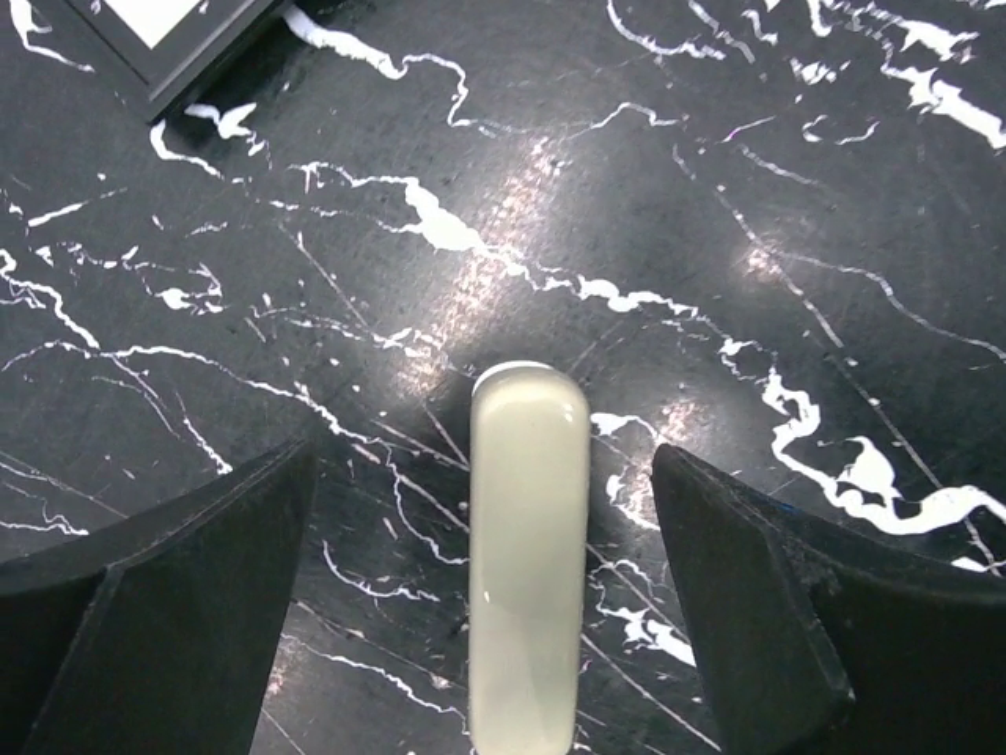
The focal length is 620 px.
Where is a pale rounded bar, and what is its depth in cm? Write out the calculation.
Pixel: (528, 535)
Edge pixels: (470, 557), (585, 558)
Size in pixels = sqrt((585 - 470)**2 + (558 - 557)**2) = 115 px
True size ~ 2.7 cm
Depth = focal length * true size / size in pixels = 620 * 2.7 / 115 = 14.6 cm
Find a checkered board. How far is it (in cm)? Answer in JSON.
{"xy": [142, 55], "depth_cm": 16.6}
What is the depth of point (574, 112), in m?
0.188
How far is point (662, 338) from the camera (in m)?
0.191
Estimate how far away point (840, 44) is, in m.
0.189
